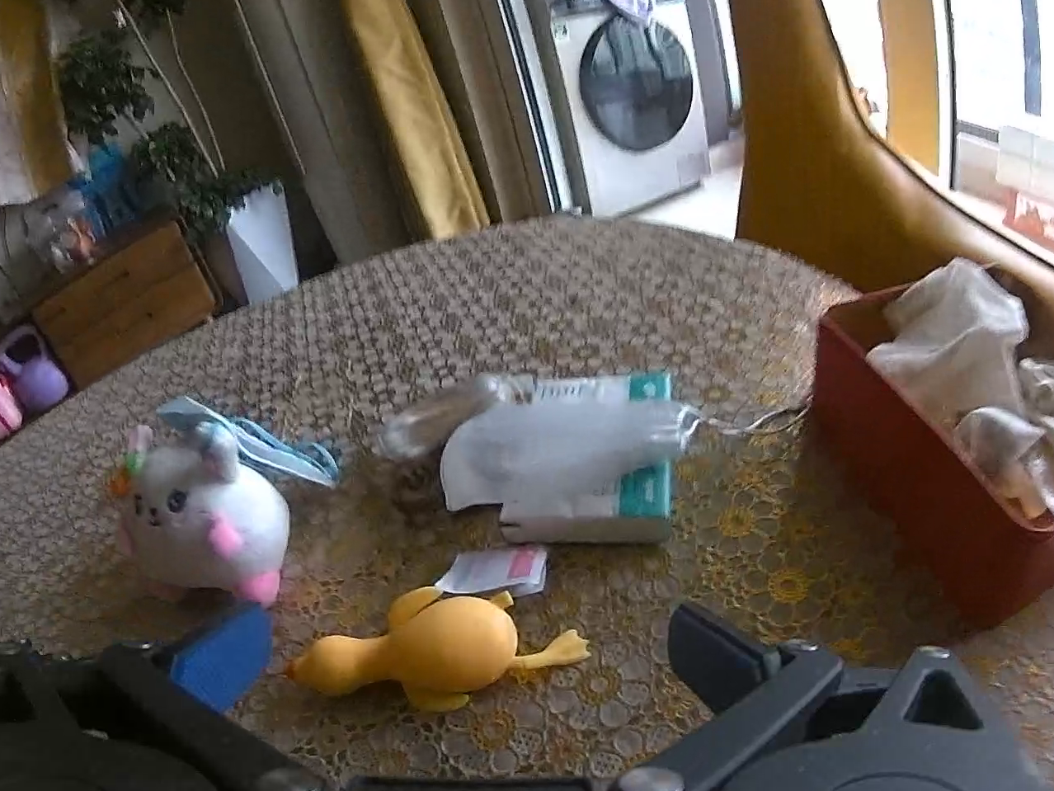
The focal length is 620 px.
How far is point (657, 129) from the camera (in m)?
1.711
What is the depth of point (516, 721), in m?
0.246
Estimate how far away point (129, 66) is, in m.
1.264
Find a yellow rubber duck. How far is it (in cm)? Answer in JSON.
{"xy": [446, 649], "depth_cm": 24.9}
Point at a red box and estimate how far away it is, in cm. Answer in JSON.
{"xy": [991, 559], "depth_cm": 18.4}
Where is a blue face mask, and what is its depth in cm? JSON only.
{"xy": [263, 451], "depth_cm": 32.4}
